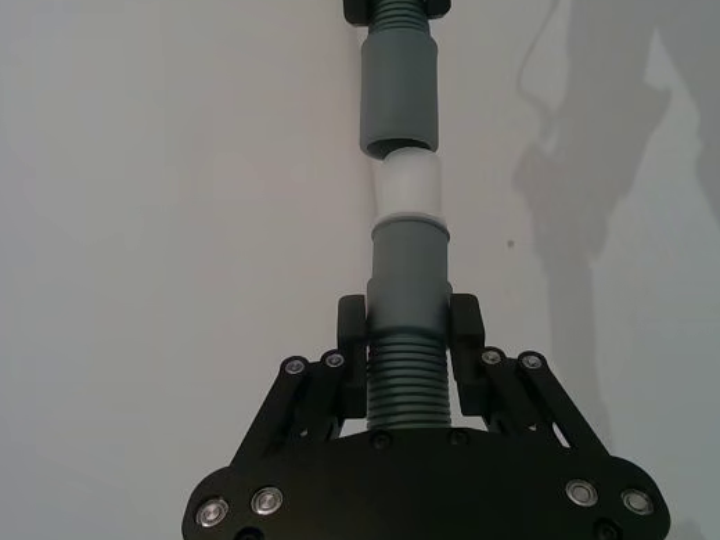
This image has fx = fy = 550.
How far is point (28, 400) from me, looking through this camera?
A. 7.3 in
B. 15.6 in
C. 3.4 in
B. 15.6 in
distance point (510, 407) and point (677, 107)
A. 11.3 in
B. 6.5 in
B. 6.5 in
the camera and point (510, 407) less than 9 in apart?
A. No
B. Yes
B. Yes
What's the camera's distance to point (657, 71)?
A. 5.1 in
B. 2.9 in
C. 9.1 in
C. 9.1 in
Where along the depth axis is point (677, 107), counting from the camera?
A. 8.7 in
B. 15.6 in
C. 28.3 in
A. 8.7 in
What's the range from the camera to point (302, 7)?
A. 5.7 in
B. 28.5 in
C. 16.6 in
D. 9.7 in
C. 16.6 in
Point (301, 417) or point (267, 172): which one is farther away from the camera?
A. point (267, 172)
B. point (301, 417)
A. point (267, 172)
